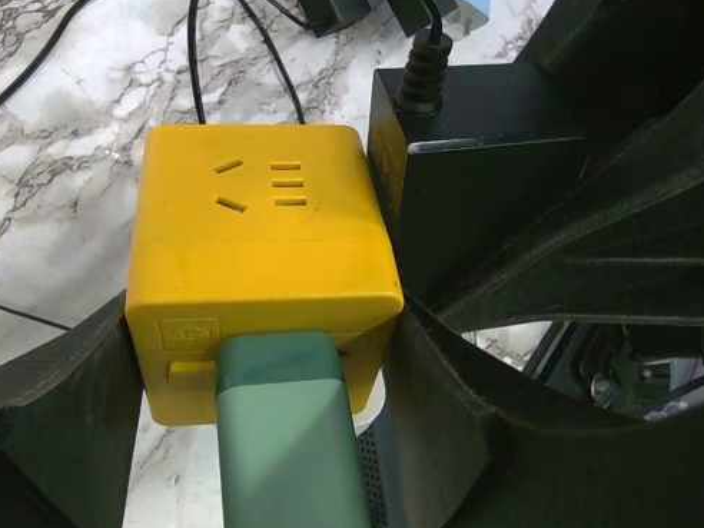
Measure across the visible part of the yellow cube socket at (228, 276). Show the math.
Actual size ≈ 5.7 cm
Opposite edges: (129, 276), (397, 276)
Size in the image = 397 − 129 = 268 px
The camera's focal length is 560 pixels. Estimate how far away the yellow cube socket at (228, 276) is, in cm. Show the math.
Depth = focal length × actual size / size in the image = 560 × 5.7 / 268 = 11.9 cm
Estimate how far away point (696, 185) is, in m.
0.12
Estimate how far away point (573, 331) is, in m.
0.48
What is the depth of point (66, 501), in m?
0.09
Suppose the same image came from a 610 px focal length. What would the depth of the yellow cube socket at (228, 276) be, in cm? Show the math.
Depth = focal length × actual size / size in the image = 610 × 5.7 / 268 = 13.0 cm
